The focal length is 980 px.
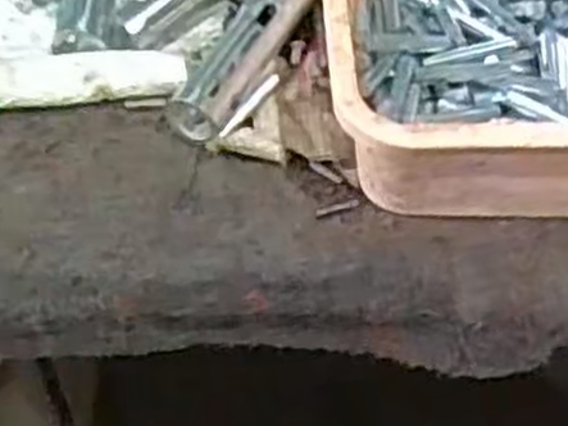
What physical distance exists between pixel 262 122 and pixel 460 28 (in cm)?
6.6

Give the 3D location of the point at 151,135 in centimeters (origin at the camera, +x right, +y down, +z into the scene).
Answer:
(-4.1, -2.4, 30.5)

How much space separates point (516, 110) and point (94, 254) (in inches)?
5.02

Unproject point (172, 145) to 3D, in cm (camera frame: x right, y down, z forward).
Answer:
(-3.4, -2.0, 30.2)

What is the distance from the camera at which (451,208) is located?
0.929 ft

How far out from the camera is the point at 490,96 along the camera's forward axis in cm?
28.7

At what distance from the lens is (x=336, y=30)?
0.896ft

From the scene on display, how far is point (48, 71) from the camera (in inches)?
12.25

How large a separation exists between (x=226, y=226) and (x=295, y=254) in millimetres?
23

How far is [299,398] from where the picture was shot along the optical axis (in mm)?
829

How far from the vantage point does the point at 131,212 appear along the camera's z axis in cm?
28.7

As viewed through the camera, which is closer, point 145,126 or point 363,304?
point 363,304

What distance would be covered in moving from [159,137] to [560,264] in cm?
12.6

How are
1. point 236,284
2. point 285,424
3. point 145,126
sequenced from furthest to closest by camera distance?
1. point 285,424
2. point 145,126
3. point 236,284

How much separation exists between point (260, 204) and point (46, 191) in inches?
2.47

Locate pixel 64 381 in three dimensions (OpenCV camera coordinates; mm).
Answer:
(-185, 142, 824)

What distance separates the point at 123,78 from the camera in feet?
1.025

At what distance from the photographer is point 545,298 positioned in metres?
0.275

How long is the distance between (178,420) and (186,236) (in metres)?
0.569

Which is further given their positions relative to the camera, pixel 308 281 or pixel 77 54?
pixel 77 54

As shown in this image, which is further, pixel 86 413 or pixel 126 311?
pixel 86 413

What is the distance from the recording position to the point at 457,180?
10.94 inches

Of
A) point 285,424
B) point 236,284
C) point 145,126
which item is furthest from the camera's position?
point 285,424
